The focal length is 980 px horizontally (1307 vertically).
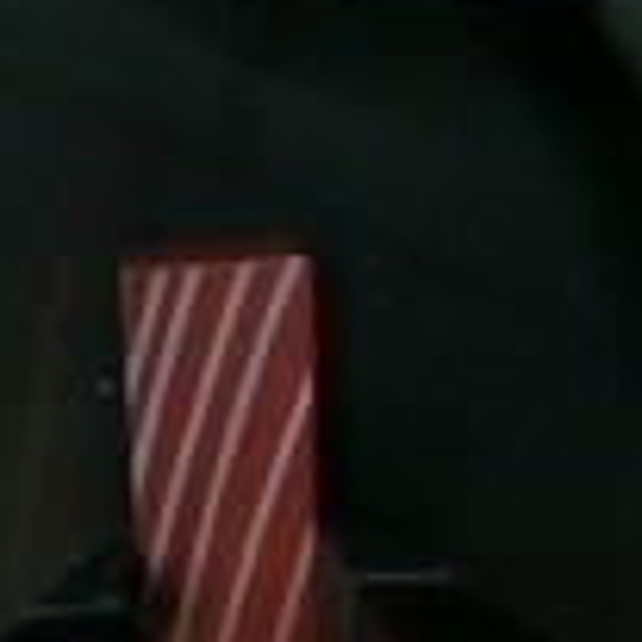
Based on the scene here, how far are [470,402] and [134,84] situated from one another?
0.191 ft

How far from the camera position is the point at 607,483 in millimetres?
148

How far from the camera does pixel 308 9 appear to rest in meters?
0.133

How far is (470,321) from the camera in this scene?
143 millimetres

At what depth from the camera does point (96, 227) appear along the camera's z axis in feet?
0.448

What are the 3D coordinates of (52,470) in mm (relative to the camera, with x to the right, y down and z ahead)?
(-40, 17, 143)

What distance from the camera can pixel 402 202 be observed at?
0.139 m

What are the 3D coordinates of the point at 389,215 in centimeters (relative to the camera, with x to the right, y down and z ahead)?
(0.9, -1.1, 13.9)

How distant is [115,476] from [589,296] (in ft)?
0.230

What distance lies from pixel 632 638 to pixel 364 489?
0.045 meters

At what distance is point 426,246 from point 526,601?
0.044 meters

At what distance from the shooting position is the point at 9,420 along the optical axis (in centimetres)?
14.2

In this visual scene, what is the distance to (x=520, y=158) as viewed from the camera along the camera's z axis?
139mm

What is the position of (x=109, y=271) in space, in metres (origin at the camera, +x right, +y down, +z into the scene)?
(-0.030, -0.005, 0.137)

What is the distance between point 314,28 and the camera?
0.438 ft

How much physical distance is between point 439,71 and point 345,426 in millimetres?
39

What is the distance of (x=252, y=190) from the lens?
0.137 m
